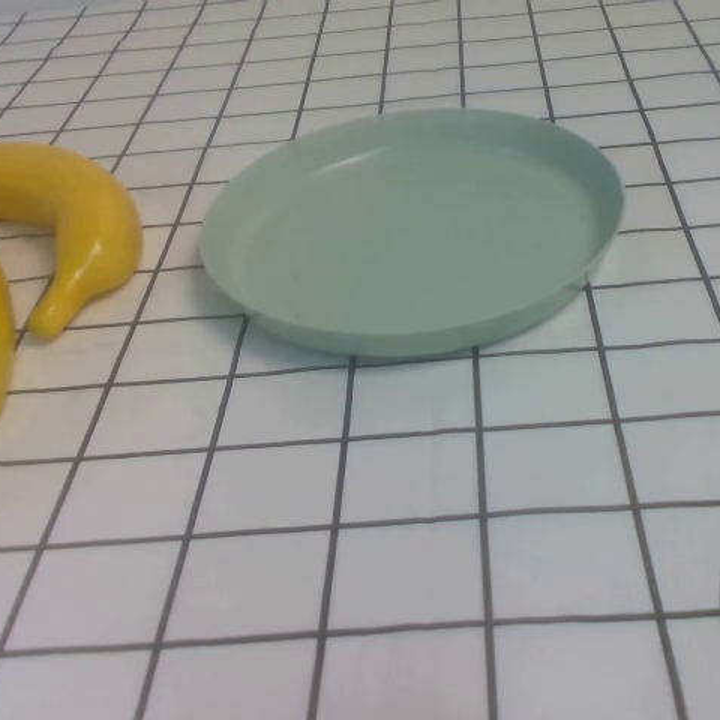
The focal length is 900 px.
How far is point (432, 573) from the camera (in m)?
0.271
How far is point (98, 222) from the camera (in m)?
0.390
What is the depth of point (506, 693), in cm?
24.0
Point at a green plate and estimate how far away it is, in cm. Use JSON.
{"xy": [413, 224], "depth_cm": 42.0}
